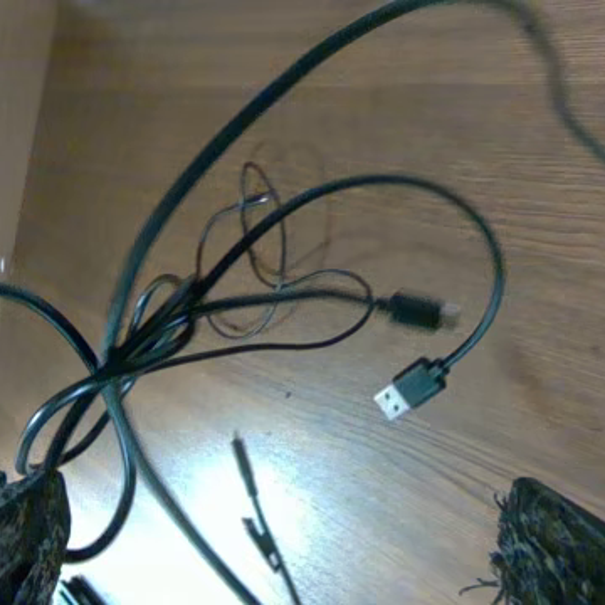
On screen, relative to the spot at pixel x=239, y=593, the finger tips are higher.
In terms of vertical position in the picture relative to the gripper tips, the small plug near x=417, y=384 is further up.
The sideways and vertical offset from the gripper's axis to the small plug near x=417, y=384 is 2.0 inches right and 1.9 inches down.
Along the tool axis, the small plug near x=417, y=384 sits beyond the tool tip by 4.4 inches.
